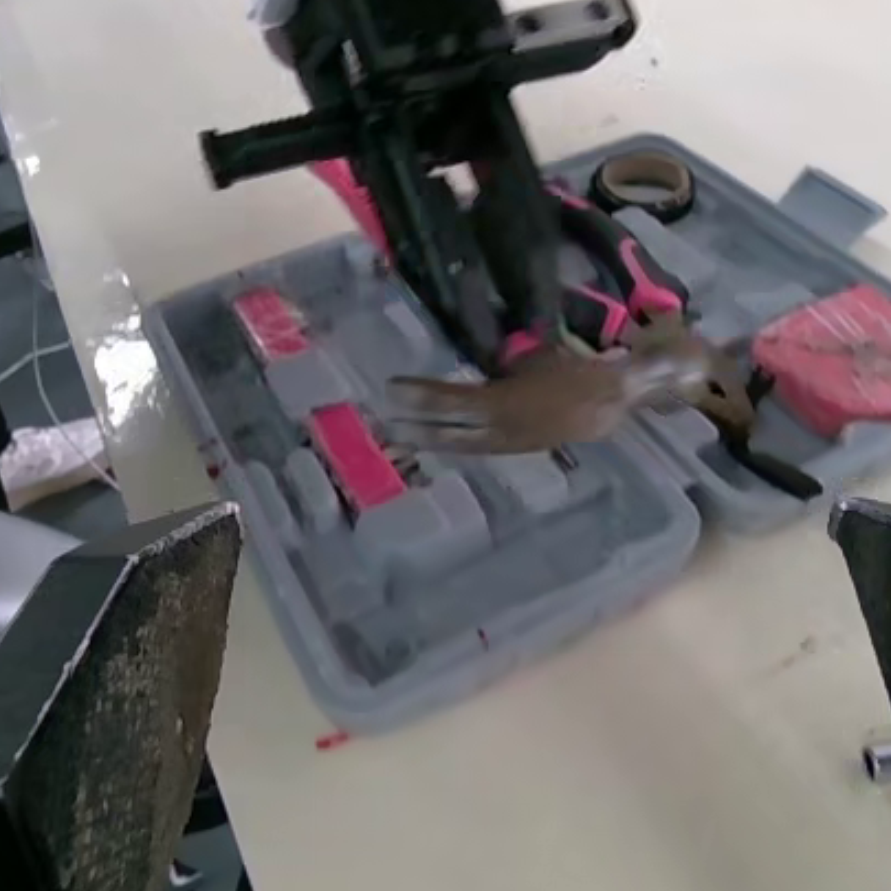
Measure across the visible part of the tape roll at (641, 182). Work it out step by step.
True span ≈ 4.4 cm
Edge pixels: (592, 173), (693, 193)
Apparent span = sqrt((693 - 592)^2 + (193 - 173)^2) = 103 px
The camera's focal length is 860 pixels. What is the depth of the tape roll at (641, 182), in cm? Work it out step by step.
Distance from the camera = focal length * true span / apparent span = 860 * 4.4 / 103 = 36.7 cm
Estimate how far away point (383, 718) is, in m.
0.22
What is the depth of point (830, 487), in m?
0.26
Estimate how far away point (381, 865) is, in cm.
20.8
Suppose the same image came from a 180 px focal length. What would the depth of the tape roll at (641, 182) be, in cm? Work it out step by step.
Distance from the camera = focal length * true span / apparent span = 180 * 4.4 / 103 = 7.7 cm
